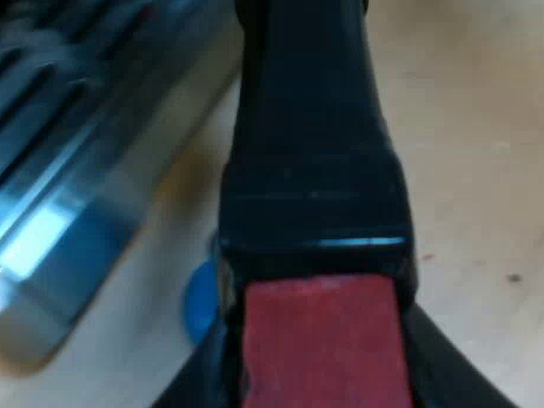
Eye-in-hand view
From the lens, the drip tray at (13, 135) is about 10.6 inches away.
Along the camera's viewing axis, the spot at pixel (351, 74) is 4.4 inches out.
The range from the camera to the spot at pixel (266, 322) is 3.4 inches.
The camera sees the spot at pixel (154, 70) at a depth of 11.4 inches.
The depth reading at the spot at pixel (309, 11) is 4.8 inches.
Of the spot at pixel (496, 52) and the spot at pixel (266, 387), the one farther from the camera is the spot at pixel (496, 52).
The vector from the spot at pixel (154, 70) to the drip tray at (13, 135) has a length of 2.4 inches.
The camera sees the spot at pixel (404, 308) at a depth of 4.0 inches.
